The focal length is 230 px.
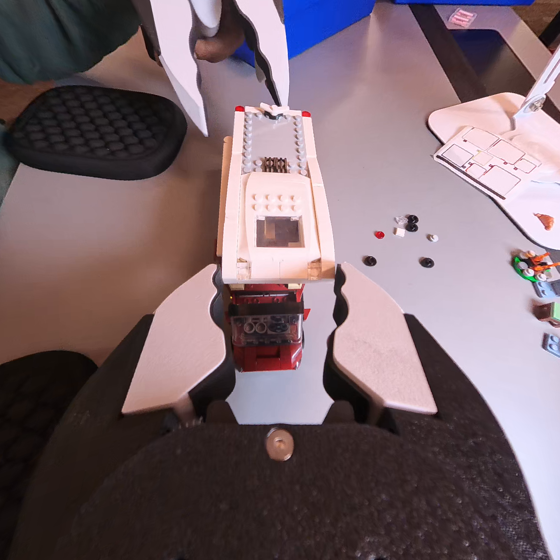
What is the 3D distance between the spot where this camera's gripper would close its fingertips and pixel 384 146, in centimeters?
25.5

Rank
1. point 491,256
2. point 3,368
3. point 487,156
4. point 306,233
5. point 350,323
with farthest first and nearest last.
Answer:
point 487,156, point 491,256, point 3,368, point 306,233, point 350,323

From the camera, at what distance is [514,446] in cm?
17.8

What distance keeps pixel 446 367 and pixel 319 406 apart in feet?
0.448

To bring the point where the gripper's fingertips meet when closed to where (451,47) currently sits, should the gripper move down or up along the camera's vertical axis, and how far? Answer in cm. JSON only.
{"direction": "up", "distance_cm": 37.1}

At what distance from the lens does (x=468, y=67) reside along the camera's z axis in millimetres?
364

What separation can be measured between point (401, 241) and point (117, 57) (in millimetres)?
474

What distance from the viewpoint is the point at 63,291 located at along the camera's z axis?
0.211 m

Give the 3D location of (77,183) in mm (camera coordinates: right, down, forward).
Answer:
(-221, -105, 257)

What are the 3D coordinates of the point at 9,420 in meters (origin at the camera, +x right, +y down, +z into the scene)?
(-0.181, 0.094, 0.157)

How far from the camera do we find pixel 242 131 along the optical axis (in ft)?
0.610

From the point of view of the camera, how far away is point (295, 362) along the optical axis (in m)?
0.165

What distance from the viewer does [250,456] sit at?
48 mm

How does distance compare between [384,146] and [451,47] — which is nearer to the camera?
[384,146]

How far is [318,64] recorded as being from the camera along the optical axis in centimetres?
35.4

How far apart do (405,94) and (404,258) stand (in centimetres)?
26.8

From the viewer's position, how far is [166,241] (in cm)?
23.4

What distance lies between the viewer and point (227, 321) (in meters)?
0.205

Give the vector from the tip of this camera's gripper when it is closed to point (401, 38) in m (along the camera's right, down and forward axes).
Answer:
(0.202, -0.391, 0.245)

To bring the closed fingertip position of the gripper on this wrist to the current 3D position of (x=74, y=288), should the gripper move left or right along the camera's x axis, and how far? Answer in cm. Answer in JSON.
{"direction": "left", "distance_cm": 18.6}

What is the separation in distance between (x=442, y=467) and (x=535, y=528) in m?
0.015

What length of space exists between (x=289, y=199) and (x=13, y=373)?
23.1 centimetres

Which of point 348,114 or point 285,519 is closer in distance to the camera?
point 285,519

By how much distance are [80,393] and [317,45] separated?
521 millimetres

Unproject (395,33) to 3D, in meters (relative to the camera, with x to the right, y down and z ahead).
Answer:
(0.195, -0.414, 0.394)

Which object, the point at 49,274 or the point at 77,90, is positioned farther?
the point at 77,90

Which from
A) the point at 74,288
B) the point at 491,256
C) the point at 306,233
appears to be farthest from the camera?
the point at 491,256
